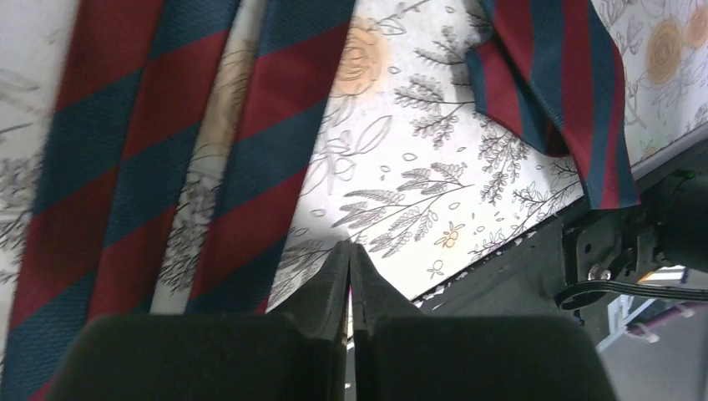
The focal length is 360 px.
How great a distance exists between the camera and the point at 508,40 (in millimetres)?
152

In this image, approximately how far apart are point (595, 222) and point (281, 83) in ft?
0.67

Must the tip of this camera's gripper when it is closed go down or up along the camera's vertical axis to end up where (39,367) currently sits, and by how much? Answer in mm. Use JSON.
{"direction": "down", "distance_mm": 31}

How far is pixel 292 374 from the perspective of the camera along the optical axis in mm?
36

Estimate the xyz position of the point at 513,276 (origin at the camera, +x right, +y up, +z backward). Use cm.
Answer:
(9.0, -4.2, -20.5)

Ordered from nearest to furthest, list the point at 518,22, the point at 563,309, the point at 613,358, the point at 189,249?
the point at 189,249, the point at 518,22, the point at 563,309, the point at 613,358

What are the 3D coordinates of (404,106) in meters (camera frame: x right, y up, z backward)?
(0.021, 0.042, -0.152)

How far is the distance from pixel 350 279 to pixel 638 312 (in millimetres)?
292

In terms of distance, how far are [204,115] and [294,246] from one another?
0.193 feet

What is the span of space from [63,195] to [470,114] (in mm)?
159

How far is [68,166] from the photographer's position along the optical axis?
0.10 m

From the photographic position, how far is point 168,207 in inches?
4.67

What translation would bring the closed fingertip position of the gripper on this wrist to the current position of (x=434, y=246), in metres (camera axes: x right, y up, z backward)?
(0.041, -0.002, -0.027)

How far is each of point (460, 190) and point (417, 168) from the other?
1.14 inches

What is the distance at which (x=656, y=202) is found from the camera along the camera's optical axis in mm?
234

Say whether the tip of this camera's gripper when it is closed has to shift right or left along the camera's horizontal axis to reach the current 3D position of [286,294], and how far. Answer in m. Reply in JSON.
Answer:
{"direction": "left", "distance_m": 0.026}

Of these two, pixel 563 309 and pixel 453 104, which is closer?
pixel 453 104

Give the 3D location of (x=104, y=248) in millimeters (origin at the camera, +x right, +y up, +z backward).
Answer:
(-79, -14, -112)

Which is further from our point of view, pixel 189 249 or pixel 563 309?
pixel 563 309

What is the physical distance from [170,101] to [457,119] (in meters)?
0.12

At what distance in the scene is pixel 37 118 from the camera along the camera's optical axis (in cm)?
10.1

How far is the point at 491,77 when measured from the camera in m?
0.16

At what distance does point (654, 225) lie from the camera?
0.765 ft

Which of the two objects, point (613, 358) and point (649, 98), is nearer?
point (649, 98)

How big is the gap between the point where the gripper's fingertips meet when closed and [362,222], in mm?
14

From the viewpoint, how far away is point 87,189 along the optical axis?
0.352 feet

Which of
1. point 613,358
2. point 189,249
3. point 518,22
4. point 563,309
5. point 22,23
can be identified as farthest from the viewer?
point 613,358
